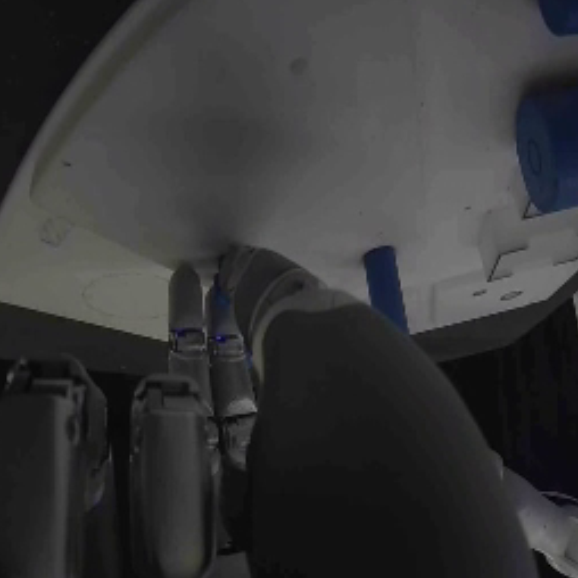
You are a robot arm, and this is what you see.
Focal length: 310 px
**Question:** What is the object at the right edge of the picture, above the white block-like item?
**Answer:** It is a thick blue cylindrical object.

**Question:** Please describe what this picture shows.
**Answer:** A dark robotic hand with several fingers reaches over a pale table on which there are blue cylindrical objects and a white block-like item.

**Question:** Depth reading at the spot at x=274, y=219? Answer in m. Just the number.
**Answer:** 0.11

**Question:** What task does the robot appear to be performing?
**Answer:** Handling an object on a table

